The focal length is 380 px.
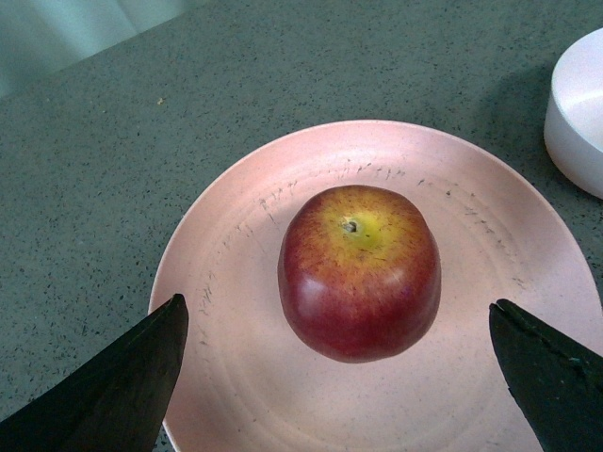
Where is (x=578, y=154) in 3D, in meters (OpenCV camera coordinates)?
(0.153, -0.042, 0.205)

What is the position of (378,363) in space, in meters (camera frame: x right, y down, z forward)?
(0.040, 0.069, 0.195)

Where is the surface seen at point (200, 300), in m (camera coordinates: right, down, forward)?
(-0.060, 0.042, 0.226)

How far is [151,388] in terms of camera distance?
0.08m

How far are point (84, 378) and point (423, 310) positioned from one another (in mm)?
122

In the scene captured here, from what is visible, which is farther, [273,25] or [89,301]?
[273,25]

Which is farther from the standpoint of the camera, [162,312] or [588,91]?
[588,91]

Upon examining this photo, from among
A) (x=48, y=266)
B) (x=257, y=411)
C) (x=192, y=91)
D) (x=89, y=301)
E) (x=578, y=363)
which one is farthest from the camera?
(x=192, y=91)

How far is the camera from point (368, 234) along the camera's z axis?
0.504 feet

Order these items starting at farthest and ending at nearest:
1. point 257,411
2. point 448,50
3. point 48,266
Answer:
point 448,50
point 48,266
point 257,411

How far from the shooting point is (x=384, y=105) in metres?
0.29

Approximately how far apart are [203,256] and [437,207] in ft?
0.49

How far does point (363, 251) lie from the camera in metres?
0.15

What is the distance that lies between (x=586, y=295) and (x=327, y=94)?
0.732 feet

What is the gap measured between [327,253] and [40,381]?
0.655 feet

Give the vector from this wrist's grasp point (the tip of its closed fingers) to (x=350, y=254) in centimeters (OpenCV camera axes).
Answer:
(1.0, -1.2, 4.6)

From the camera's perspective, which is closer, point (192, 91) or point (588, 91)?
point (588, 91)

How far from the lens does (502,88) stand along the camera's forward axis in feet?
0.90

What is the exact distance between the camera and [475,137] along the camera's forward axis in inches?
10.21

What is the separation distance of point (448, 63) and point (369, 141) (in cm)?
11.6

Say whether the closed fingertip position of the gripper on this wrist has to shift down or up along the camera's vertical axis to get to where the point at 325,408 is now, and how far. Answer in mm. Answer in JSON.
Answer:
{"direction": "down", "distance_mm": 68}

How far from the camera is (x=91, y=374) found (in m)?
0.07

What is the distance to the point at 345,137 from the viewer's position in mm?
250

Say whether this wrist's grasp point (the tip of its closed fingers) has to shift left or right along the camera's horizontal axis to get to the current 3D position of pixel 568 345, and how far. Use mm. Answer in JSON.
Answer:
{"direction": "right", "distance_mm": 48}

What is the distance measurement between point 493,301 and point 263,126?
206 millimetres

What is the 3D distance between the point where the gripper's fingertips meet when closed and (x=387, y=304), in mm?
48

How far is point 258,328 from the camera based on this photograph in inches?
8.48
